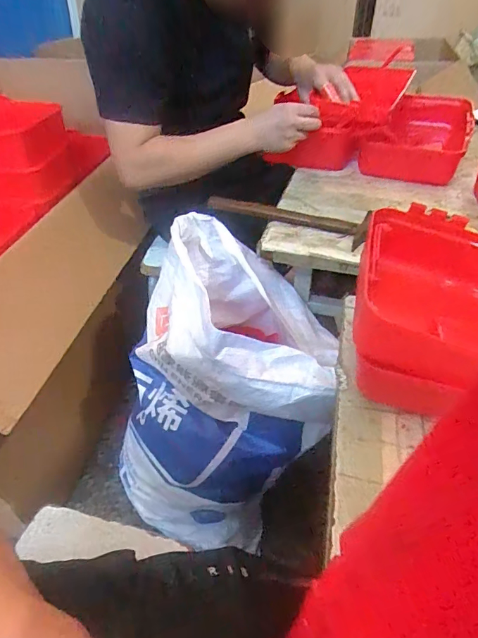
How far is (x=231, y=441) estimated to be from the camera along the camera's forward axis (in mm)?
704

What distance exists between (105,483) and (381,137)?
3.562 feet

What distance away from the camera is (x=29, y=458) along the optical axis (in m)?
1.219

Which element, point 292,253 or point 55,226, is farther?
point 55,226

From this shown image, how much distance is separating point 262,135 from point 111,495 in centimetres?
96.4

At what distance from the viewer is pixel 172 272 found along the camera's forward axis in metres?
0.682

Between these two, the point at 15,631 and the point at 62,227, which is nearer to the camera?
the point at 15,631

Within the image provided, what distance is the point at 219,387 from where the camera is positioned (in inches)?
22.99

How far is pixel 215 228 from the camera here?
31.63 inches

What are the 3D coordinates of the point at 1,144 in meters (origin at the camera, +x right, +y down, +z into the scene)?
(-0.479, -0.352, 0.832)

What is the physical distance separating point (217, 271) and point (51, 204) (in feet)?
1.348

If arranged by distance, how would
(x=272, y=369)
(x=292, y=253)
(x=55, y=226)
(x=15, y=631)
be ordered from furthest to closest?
(x=55, y=226) → (x=292, y=253) → (x=272, y=369) → (x=15, y=631)

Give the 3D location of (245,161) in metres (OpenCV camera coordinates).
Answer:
(0.013, -0.333, 0.883)

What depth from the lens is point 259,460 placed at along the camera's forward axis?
725 mm

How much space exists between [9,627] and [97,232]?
84.5 cm

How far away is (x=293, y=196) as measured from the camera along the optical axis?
32.46 inches

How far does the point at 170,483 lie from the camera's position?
2.645ft

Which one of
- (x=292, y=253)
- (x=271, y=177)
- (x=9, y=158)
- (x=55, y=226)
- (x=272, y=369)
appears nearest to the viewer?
(x=272, y=369)

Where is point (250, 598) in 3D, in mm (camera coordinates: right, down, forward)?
(12, 289, 440)

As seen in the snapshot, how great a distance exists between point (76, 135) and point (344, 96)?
0.784 m

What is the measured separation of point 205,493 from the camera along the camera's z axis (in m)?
0.793

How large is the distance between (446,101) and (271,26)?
29.77 inches

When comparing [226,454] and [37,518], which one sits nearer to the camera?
[37,518]
